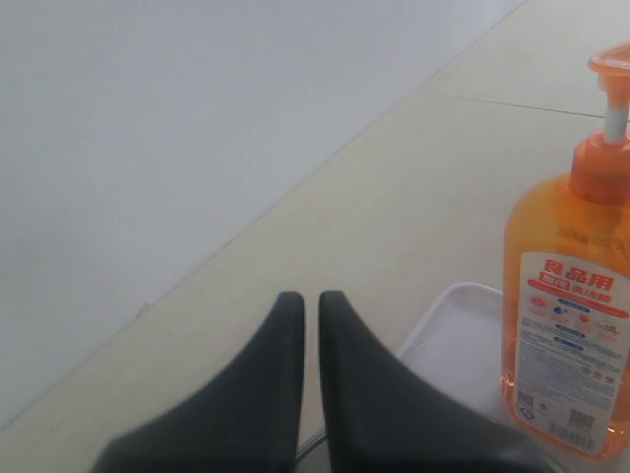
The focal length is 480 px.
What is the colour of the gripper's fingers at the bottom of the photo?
The gripper's fingers are black.
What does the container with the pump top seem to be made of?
Translucent plastic
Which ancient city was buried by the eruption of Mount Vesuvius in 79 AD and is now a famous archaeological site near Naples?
The city was Pompeii.
What's the distance to pixel (401, 266) from the camera position? Answer in a sentence.
The depth is 546mm.
does the orange soap bottle @ (576, 297) sit closer to the lens than the white tray @ (443, 326) does
Write 1 for yes and 0 for no.
1
What's the camera depth reading for pixel (110, 251)? Tell me briefly.
Close to 524mm.
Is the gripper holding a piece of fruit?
No, the gripper is not holding a piece of fruit.
